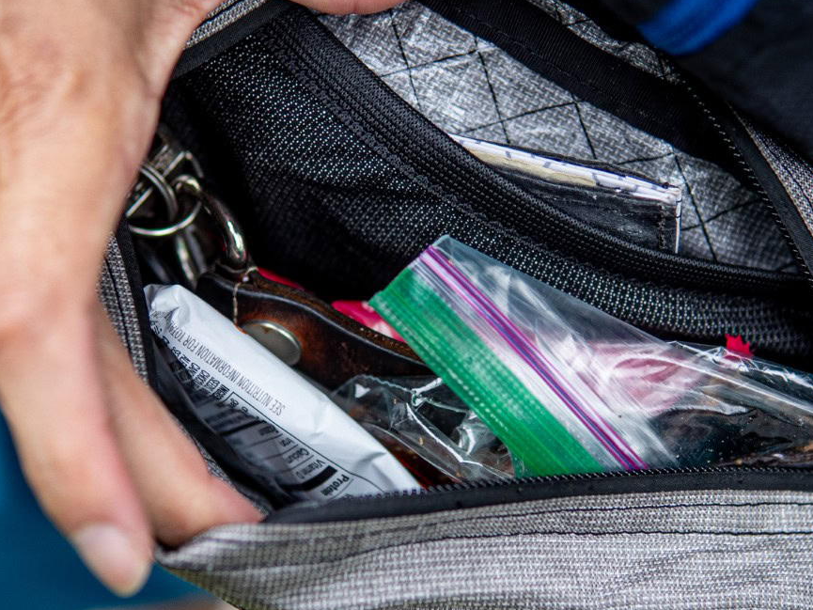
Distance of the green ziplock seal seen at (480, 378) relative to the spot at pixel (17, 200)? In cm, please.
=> 11.8 centimetres.
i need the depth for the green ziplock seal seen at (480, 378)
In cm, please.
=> 31.7 centimetres.
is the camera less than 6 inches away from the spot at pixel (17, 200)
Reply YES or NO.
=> NO.
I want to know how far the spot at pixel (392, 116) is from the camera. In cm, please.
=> 32.7 centimetres.
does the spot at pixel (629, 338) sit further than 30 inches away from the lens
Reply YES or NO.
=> NO.
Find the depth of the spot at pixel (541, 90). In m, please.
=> 0.336 metres.
